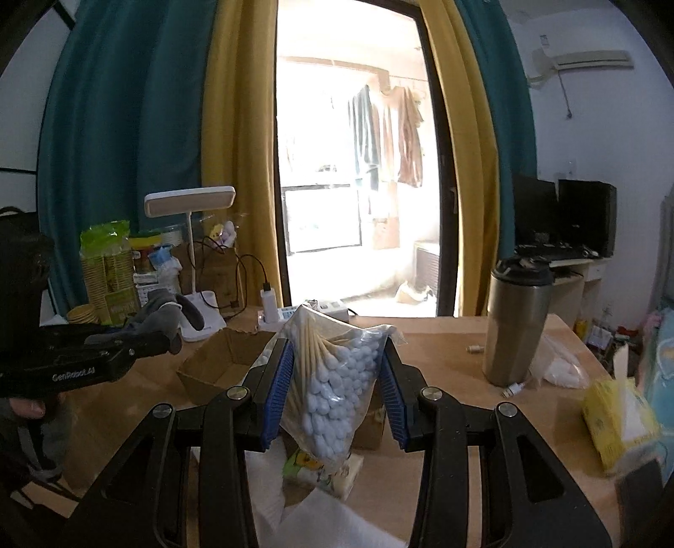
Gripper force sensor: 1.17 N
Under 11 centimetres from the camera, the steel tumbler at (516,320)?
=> No.
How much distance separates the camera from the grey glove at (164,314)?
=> 19.0 centimetres.
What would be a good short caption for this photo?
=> Gripper holding a bag of cotton swabs
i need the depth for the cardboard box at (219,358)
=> 35.2 centimetres.
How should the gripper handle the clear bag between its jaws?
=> Hold it gently but securely so the thin plastic doesn't tear and the swabs inside aren't bent.
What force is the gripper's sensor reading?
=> The gripper force sensor reads 1.17 N.
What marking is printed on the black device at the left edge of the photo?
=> White "GenRobot.AI" lettering
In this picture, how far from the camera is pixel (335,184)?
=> 169.2 centimetres.
